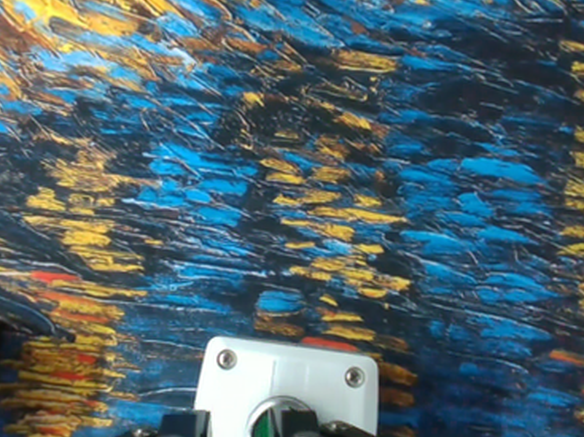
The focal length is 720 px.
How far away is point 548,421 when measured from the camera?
0.36 meters

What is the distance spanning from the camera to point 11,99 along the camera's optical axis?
38.1 cm

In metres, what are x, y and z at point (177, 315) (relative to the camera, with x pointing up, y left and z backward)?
(-0.050, 0.059, -0.365)

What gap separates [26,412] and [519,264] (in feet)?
0.85

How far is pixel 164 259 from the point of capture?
1.211ft

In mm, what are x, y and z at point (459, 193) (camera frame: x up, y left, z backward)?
(13, -86, -376)

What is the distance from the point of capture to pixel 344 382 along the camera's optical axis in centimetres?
29.0

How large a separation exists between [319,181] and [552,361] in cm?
14.6

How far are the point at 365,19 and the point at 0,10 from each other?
19.9cm

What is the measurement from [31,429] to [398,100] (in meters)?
0.25

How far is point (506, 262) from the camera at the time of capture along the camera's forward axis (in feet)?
1.22

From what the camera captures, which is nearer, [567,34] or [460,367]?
[460,367]

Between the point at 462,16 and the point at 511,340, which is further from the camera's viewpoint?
the point at 462,16

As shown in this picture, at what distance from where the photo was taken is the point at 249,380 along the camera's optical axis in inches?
11.41

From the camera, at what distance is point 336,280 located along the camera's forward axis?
0.37 metres

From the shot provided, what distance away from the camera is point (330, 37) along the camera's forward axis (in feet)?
1.27

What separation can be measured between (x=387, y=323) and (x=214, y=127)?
5.35 inches

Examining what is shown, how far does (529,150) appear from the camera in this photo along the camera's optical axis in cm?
38.0

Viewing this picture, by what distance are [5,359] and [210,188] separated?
0.449 feet

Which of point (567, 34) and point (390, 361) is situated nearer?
point (390, 361)

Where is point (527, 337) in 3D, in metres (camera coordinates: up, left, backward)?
(-0.059, -0.117, -0.365)
